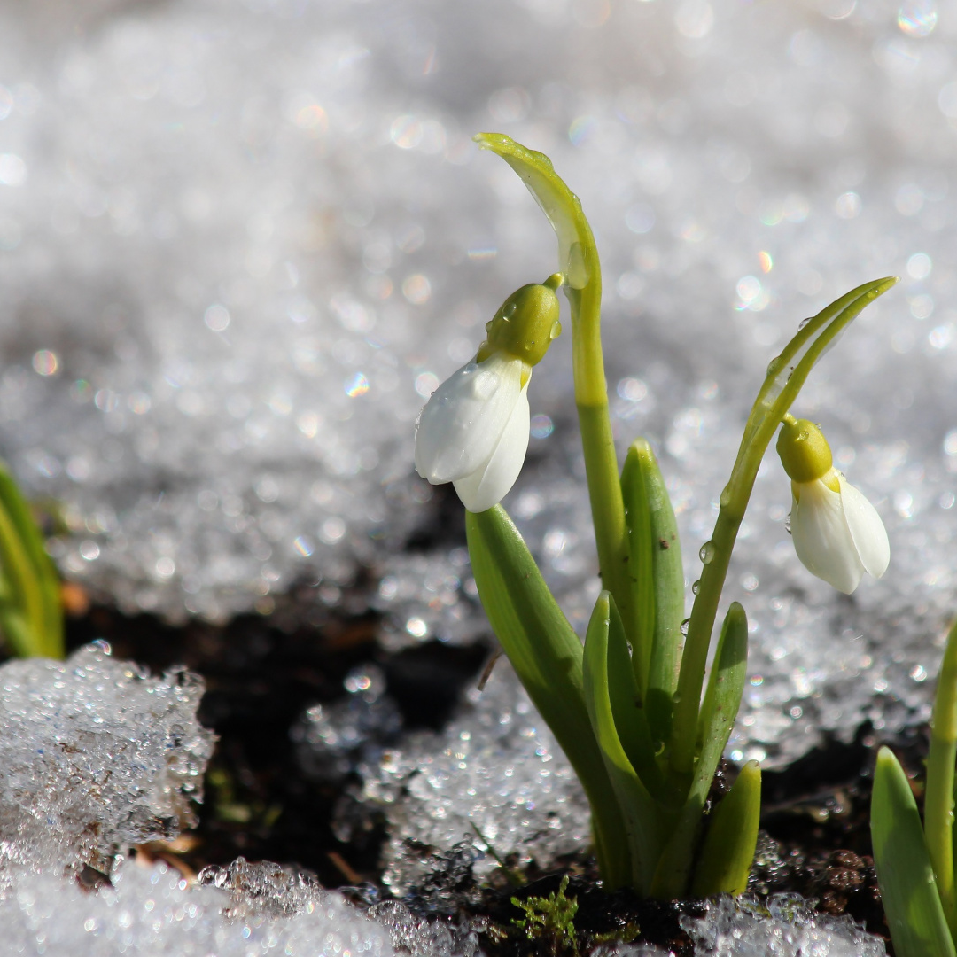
How far apart, point to point, are the small green sprout at 641,610 and the drooping snowdrop bud at 488,402? Roughly is fine.
Answer: Approx. 4 centimeters
How far off is the small green sprout at 641,610 from whoever took this picture? Roughly is fine.
Answer: Approx. 16 centimeters
Depth of the drooping snowdrop bud at 488,402 from the viewer? Roughly is fine.
Answer: Approx. 14 centimeters
The point at 886,640 is how far from the camera? Roughly is fine.
Answer: Approx. 22 centimeters
From where this photo was taken, how far away is the point at 481,404? Roughly is fine.
Answer: Approx. 14 centimeters
